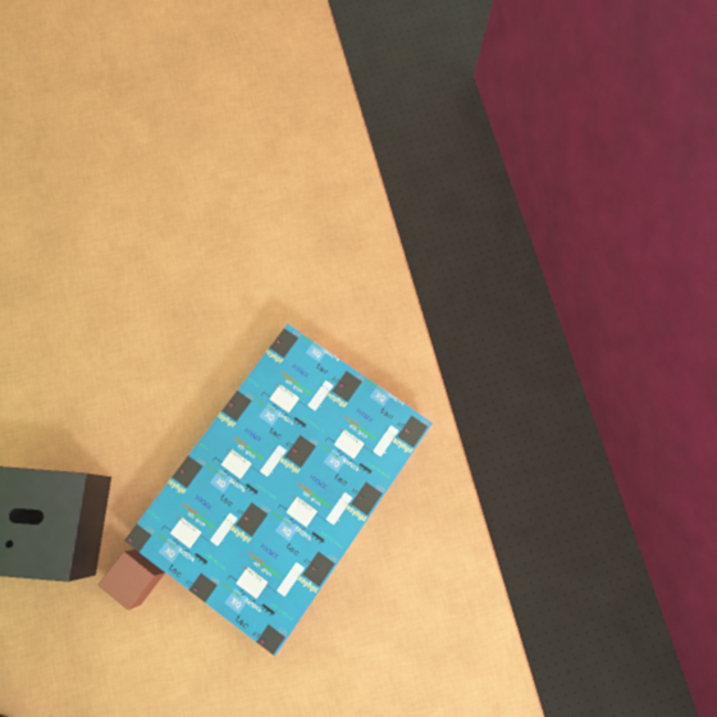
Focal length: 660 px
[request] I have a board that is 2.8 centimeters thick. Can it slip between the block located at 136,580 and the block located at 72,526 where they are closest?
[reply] no
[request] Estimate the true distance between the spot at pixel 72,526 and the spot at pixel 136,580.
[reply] approximately 6.6 centimeters
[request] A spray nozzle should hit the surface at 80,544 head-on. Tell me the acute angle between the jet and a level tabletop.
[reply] approximately 2°
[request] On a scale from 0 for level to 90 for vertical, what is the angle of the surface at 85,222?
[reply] approximately 0°
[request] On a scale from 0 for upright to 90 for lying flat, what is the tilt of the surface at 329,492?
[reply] approximately 90°
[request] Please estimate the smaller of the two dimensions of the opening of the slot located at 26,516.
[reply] approximately 1.2 centimeters
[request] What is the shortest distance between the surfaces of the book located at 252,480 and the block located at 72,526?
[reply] approximately 3.1 centimeters
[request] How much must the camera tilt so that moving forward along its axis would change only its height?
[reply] approximately 13°
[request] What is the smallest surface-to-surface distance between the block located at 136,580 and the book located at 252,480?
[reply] approximately 0.7 centimeters
